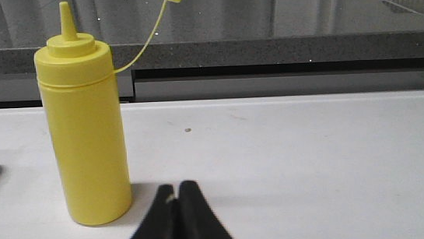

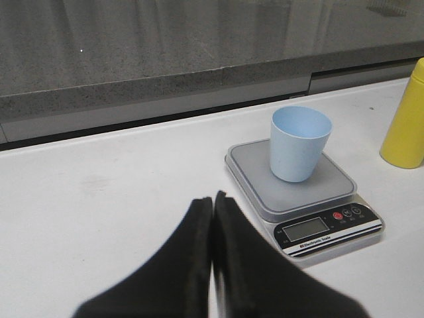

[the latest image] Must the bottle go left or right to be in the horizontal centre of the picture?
left

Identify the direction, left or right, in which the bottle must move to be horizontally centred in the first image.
right

